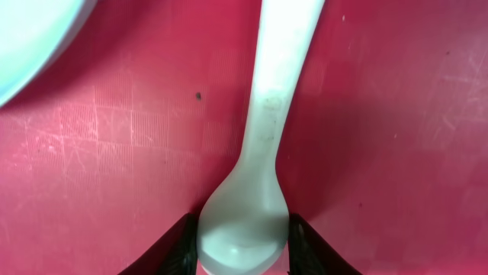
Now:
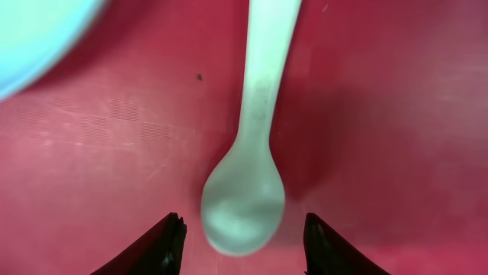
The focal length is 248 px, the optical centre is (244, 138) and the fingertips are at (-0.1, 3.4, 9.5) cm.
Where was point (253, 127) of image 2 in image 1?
[258, 149]
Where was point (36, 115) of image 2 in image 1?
[16, 138]
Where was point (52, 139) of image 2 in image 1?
[35, 163]
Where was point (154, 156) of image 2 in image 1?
[147, 181]
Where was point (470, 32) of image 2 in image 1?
out of view
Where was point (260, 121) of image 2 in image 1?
[267, 142]
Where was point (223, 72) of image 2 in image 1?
[226, 90]
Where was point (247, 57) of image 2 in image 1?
[255, 72]
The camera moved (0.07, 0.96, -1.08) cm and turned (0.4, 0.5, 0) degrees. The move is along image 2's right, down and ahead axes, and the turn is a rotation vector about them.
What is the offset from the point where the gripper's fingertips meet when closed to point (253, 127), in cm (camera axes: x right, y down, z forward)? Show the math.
In image 1: (258, 149)
Lens distortion: small
With the camera's turn undone = (258, 149) rotated by (-0.4, -0.5, 0) degrees = (256, 151)
Shift in y = 151 - 127 = 24 px
Pixels from centre = 151 - 138 = 13 px
Depth = (focal length × move down - pixels from centre × move ahead) / shift = (248 × 0.96 - 13 × (-1.08)) / 24 = (238.08 - (-14.04)) / 24 = 252.12 / 24 = 10.5 cm
Right of the camera = (x - centre x) × depth / focal length = (253 - 244) × 10.5 / 248 = 0.4 cm
Down from the camera = (y - centre y) × depth / focal length = (127 - 138) × 10.5 / 248 = -0.5 cm
Offset = (right, down, depth) - fingertips = (0.4, -0.5, 10.5) - (-0.1, 3.4, 9.5) = (0.5, -3.9, 1.0) cm
Would the fingertips close on that exact spot? no
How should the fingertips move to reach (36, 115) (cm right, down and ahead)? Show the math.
In image 1: (16, 138)
Lens distortion: small
With the camera's turn undone = (16, 138) rotated by (-0.4, -0.5, 0) degrees = (12, 140)
Shift in y = 140 - 115 = 25 px
Pixels from centre = 140 - 138 = 2 px
Depth = (focal length × move down - pixels from centre × move ahead) / shift = (248 × 0.96 - 2 × (-1.08)) / 25 = (238.08 - (-2.16)) / 25 = 240.24 / 25 = 9.6 cm
Right of the camera = (x - centre x) × depth / focal length = (36 - 244) × 9.6 / 248 = -8.1 cm
Down from the camera = (y - centre y) × depth / focal length = (115 - 138) × 9.6 / 248 = -0.9 cm
Offset = (right, down, depth) - fingertips = (-8.1, -0.9, 9.6) - (-0.1, 3.4, 9.5) = (-8.0, -4.3, 0.1) cm
Would the fingertips close on that exact spot? no
